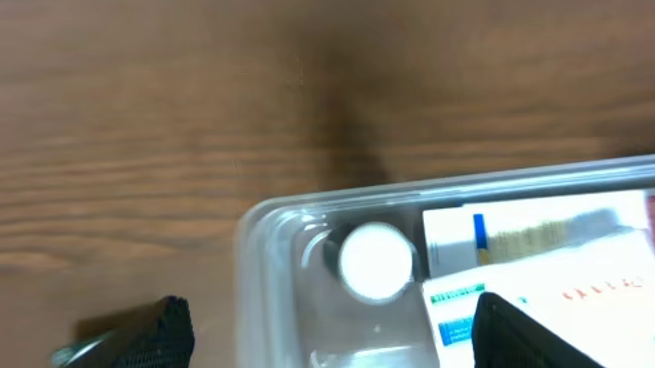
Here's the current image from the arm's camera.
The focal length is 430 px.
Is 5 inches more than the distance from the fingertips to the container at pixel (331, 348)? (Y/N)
N
